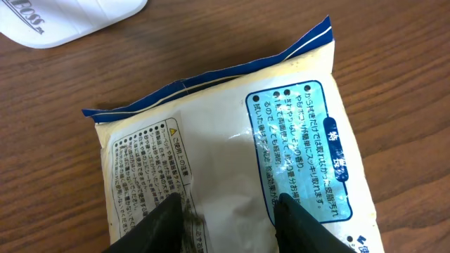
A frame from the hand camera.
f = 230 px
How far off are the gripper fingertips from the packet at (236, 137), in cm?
3.1 cm

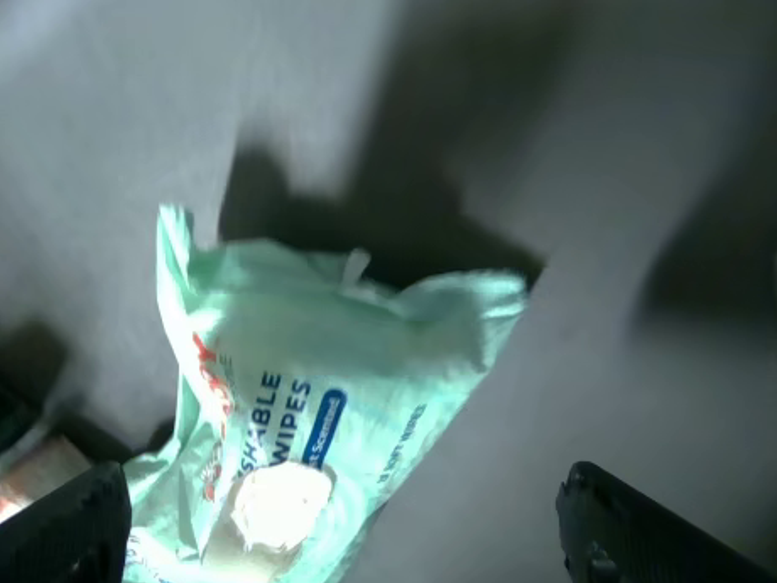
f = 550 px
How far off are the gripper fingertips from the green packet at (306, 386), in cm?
1.9 cm

